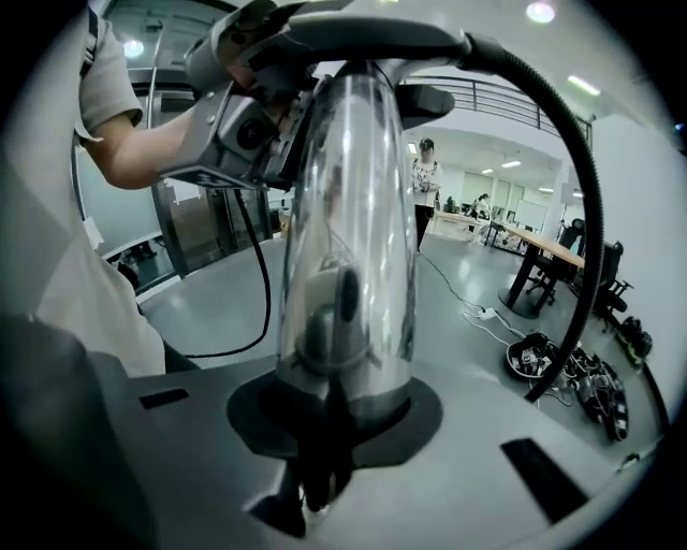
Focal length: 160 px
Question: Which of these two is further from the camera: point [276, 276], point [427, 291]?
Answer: point [276, 276]

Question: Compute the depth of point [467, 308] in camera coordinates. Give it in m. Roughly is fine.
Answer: about 1.3m

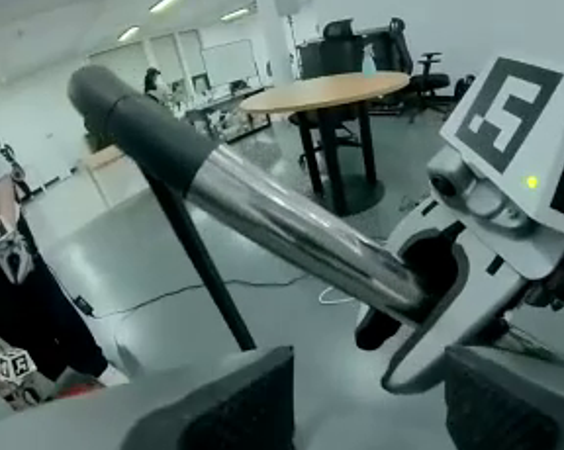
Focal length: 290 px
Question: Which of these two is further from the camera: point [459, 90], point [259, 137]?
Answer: point [259, 137]

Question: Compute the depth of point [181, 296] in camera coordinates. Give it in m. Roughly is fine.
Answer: about 1.7m

